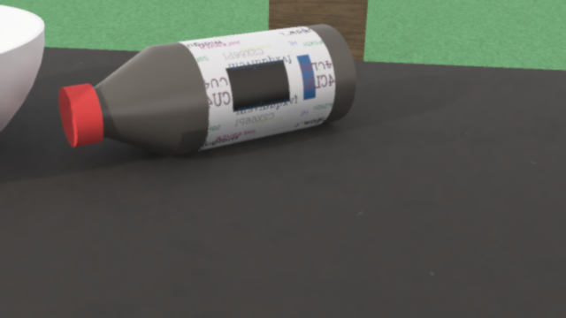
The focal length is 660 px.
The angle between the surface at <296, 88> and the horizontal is 80 deg.
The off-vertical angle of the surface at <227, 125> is 17 deg.
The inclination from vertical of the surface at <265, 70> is 34 deg.
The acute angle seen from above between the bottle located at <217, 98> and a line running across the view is 32 deg.
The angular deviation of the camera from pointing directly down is 65 deg.
